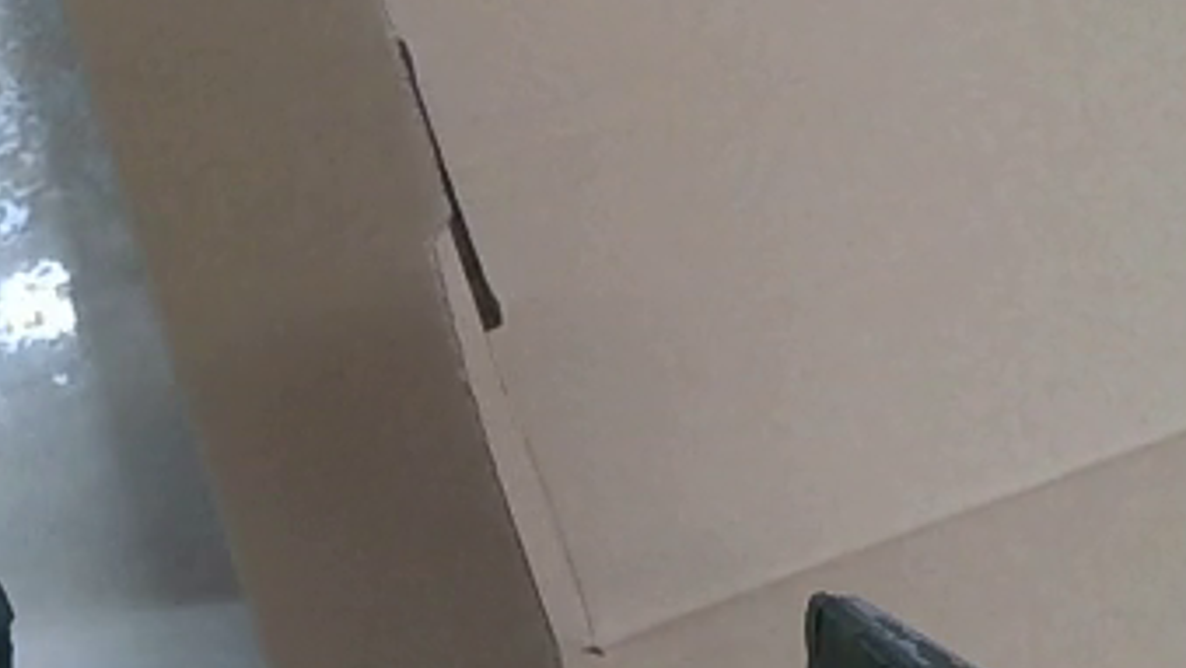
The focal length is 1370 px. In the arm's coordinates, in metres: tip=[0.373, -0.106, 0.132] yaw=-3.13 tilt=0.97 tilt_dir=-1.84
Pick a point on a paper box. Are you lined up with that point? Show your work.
Paper box: pixel (869, 68)
Going straight down, the gripper lands at: (188, 566)
Gap right in the image ≈ 0.127 m
Gap up in the image ≈ 0.100 m
Image right, in the arm's axes = (cos(yaw), sin(yaw)) = (cos(-3.13), sin(-3.13)) = (-1.000, -0.012)
Image up, in the arm's axes = (-sin(yaw), cos(yaw)) = (0.012, -1.000)
Move = gap right * image right + gap up * image up = 0.127 * (-1.000, -0.012) + 0.100 * (0.012, -1.000) = (-0.126, -0.102) m
Target = tip + move = (0.373, -0.106) + (-0.126, -0.102) = (0.247, -0.208) m
Distance to move = sqrt((-0.126)^2 + (-0.102)^2) = 0.162 m
Lined up (within 0.02 m)? 0.162 >= 0.02, so no
